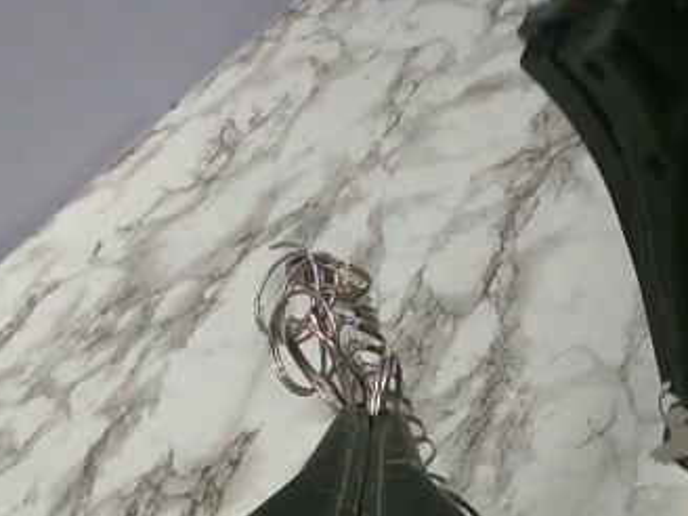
Prompt: From where this photo was taken, how far away is point column 621, row 387 in mm? Number only.
Response: 445

Prompt: what depth is point column 116, row 439 at
Report lengths in mm. Number only.
Response: 531

Prompt: So how far away from us is point column 15, row 170 in this picture in mm? Number only.
Response: 712

Prompt: What's the camera's distance to point column 458, row 252 in mm? Number only.
Response: 558

Prompt: Is point column 137, row 342 further away from the camera than point column 57, row 118? True or false?
Response: false

